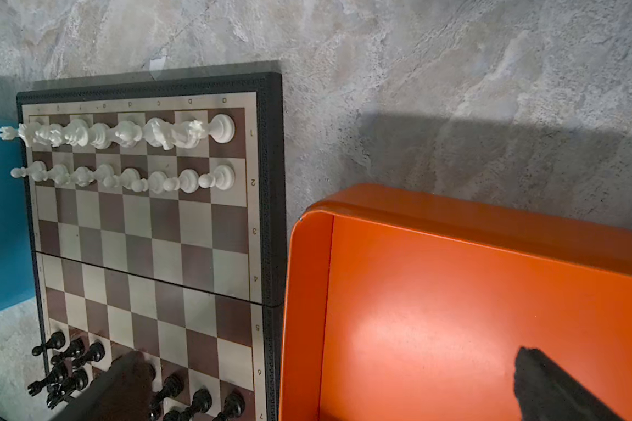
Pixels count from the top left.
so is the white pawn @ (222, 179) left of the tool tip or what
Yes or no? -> yes
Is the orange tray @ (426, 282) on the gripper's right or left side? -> right
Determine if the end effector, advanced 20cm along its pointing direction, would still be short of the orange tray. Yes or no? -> no
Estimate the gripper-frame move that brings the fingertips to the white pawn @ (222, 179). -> left: 6.8cm; down: 3.4cm; forward: 15.3cm
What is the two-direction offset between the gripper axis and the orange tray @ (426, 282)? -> right: 5.8cm; down: 6.8cm
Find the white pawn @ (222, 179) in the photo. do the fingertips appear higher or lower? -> lower
